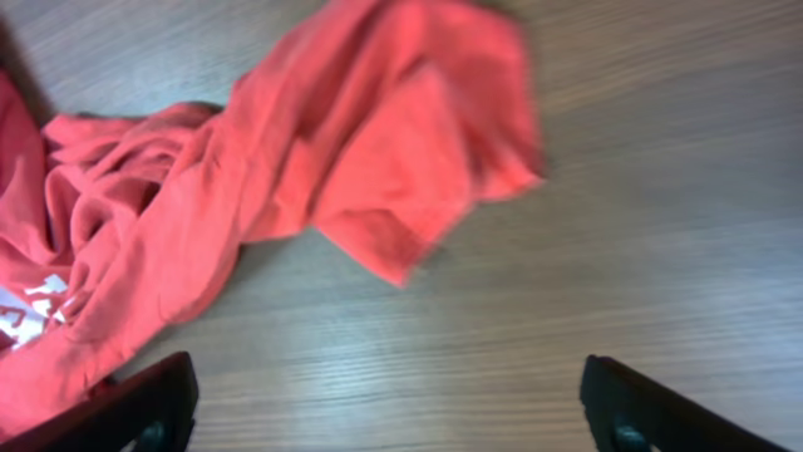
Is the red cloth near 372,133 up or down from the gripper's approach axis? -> Up.
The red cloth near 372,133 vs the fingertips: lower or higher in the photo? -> Higher.
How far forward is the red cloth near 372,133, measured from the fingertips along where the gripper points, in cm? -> 13 centimetres.
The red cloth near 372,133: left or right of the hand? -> Left.
